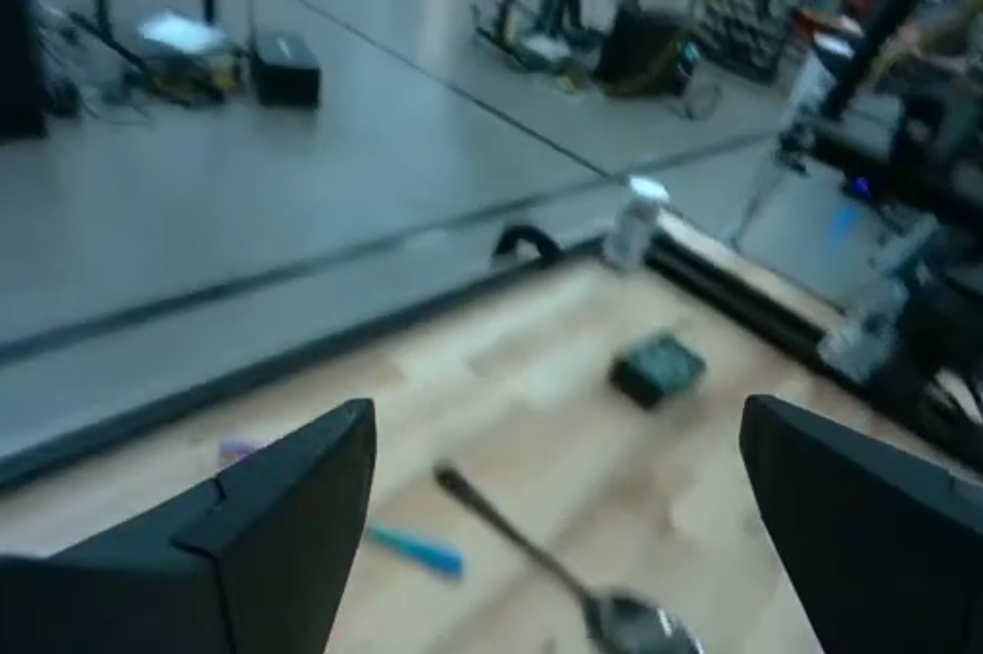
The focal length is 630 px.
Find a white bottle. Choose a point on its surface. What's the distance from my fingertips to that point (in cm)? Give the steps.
Where the fingertips would meet: pixel (561, 422), depth ≈ 11.0 cm
White bottle: pixel (628, 239), depth ≈ 74.8 cm
Ahead = object depth - fingertip depth = 74.8 - 11.0 = 63.8 cm
Right of the fingertips ≈ 13.9 cm
Down from the fingertips ≈ -10.8 cm
Distance = √(ahead² + right² + down²) = √(63.8² + 13.9² + (-10.8)²) = 66.2 cm
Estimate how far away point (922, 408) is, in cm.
65.1
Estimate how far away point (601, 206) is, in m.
3.030
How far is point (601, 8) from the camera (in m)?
5.073
